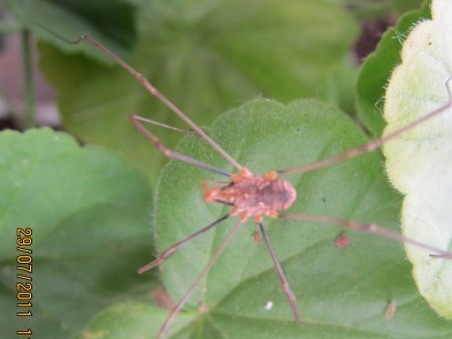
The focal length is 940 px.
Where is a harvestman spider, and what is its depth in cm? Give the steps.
Position in the image: (257, 194)
Endpoints: (140, 270), (451, 104)
Apparent size = sqrt((451 - 140)^2 + (270 - 104)^2) = 353 px
True size: about 2.9 cm
Depth = focal length * true size / apparent size = 940 * 2.9 / 353 = 7.7 cm
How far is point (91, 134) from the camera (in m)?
0.104
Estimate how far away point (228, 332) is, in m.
0.079
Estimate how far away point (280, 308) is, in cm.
7.9
